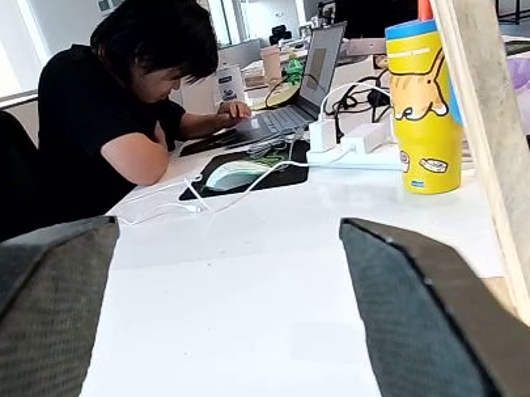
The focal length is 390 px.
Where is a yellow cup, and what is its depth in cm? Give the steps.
Location: (429, 132)
Edges: (410, 22), (439, 193)
Apparent span = sqrt((439 - 410)^2 + (193 - 22)^2) = 173 px
Physical span ≈ 21.1 cm
Distance = focal length * physical span / apparent span = 390 * 21.1 / 173 = 47.6 cm
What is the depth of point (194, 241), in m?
0.552
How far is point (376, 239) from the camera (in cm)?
7.9
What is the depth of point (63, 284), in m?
0.072
